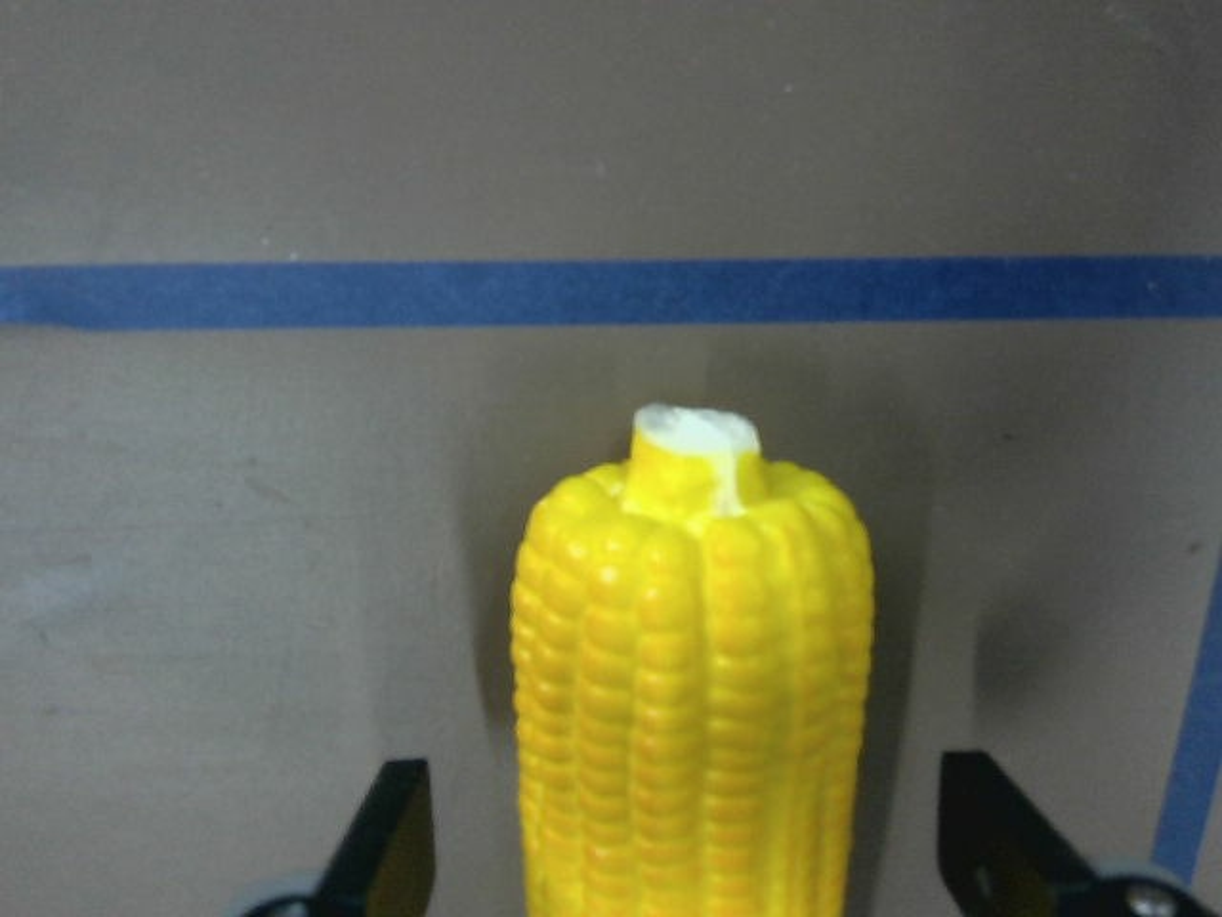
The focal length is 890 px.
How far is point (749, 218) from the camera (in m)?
0.135
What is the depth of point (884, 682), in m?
0.161
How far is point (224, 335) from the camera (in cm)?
13.8
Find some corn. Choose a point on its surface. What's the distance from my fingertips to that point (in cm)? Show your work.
Where the fingertips would meet: pixel (680, 778), depth ≈ 16.0 cm
Corn: pixel (694, 597), depth ≈ 10.9 cm
Forward = object depth - fingertip depth = 10.9 - 16.0 = -5.1 cm
Right of the fingertips ≈ -0.2 cm
Down from the fingertips ≈ -4.1 cm
Straight-line distance = sqrt(forward^2 + right^2 + down^2) = sqrt((-5.1)^2 + (-0.2)^2 + (-4.1)^2) = 6.5 cm
